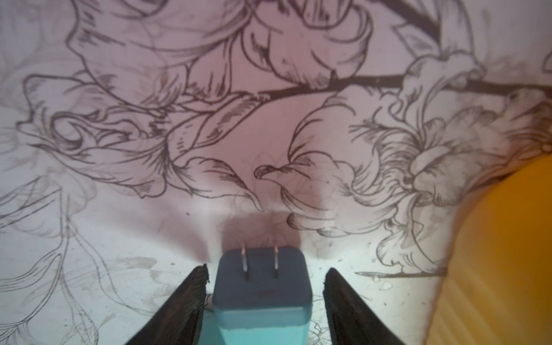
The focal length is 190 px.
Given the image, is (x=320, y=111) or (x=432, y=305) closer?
(x=320, y=111)

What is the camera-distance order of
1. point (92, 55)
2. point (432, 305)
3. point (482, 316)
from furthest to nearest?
point (432, 305), point (482, 316), point (92, 55)

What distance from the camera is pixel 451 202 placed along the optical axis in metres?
0.087

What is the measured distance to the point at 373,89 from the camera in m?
0.065

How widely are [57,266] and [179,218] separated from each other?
0.074 metres

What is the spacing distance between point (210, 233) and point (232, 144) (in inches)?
1.74

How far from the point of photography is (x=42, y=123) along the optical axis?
6.8cm

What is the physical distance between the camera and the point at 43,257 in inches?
3.82

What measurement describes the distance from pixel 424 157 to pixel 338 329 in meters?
0.073

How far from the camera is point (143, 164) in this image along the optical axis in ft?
0.248

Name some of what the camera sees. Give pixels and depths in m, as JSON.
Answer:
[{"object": "teal plug", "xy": [262, 286], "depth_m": 0.082}]

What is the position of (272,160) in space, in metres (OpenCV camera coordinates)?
(0.001, -0.003, 0.076)

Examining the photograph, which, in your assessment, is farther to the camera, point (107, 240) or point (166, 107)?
point (107, 240)

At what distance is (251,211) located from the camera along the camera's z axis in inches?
3.43

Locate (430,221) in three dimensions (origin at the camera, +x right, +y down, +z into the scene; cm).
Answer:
(7.7, 2.3, 9.2)

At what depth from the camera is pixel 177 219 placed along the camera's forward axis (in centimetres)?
8.8

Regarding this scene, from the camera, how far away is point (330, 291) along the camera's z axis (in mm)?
80
